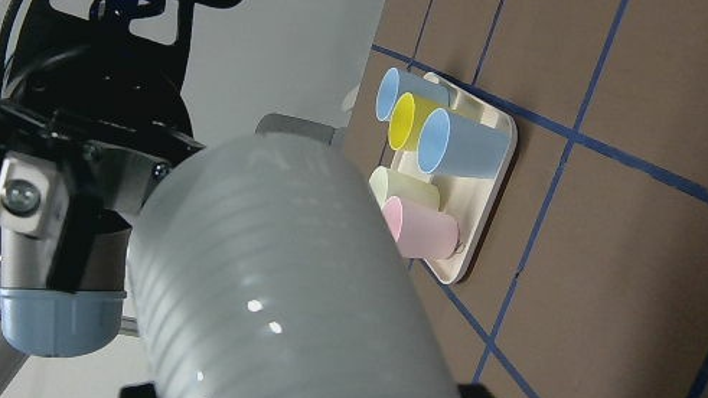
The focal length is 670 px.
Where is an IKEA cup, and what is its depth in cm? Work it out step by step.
Pixel: (459, 144)
Opposite edges: (420, 136), (501, 163)
Span in pixels = sqrt((501 - 420)^2 + (163 - 136)^2) = 85 px
Real span: about 9.8 cm
Depth = focal length * real span / span in pixels = 670 * 9.8 / 85 = 77.2 cm
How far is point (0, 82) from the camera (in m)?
0.284
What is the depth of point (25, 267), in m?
0.269
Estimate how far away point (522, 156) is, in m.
0.733
